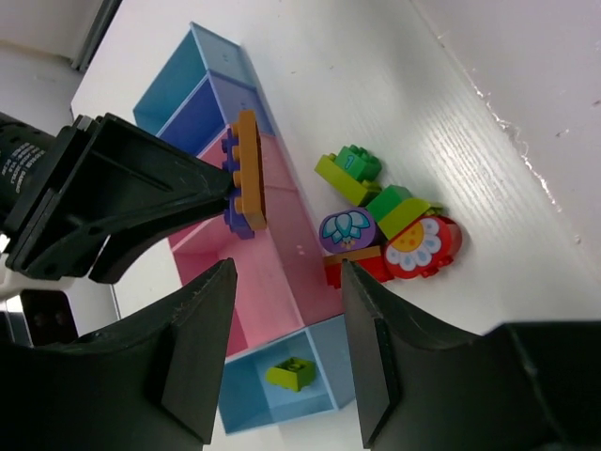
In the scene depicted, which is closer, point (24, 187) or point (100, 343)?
point (100, 343)

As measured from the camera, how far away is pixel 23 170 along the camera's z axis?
0.216m

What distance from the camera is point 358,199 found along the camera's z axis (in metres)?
0.342

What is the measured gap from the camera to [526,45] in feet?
0.915

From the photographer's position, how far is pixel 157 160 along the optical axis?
21.4 centimetres

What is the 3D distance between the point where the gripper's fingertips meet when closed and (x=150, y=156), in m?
0.122

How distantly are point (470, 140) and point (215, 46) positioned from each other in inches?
12.46

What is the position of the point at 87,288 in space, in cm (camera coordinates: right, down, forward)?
(-45.0, 13.1, 75.9)

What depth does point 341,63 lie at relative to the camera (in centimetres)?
38.7

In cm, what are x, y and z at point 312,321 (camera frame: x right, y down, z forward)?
(0.7, 8.7, 33.5)

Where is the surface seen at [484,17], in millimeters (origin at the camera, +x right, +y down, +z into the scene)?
(147, -170, 297)

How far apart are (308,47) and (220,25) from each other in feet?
0.573

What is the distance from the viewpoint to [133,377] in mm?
63

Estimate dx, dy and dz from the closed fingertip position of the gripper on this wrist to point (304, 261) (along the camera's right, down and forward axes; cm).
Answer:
(0.7, 1.7, 22.2)

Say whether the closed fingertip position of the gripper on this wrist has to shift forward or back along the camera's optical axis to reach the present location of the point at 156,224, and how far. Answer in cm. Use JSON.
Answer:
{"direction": "forward", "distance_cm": 9.7}

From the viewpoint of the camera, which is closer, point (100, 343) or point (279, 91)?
point (100, 343)

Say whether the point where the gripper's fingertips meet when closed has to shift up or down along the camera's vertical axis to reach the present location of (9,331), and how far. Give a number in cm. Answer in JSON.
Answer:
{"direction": "down", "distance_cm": 4.2}

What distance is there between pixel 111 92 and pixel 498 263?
2.439 feet

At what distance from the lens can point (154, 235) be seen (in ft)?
0.811

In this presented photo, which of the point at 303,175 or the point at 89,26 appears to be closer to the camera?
the point at 303,175

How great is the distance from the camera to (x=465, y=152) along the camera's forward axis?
0.311 metres

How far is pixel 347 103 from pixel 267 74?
131mm

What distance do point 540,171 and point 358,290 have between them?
23.9 centimetres

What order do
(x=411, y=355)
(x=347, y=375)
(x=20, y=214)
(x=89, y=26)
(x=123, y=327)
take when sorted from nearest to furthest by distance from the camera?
(x=411, y=355) → (x=123, y=327) → (x=20, y=214) → (x=347, y=375) → (x=89, y=26)

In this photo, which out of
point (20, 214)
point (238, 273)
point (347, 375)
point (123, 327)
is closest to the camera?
point (123, 327)

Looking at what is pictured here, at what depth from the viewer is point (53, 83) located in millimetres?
946

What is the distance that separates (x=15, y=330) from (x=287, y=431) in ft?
1.064
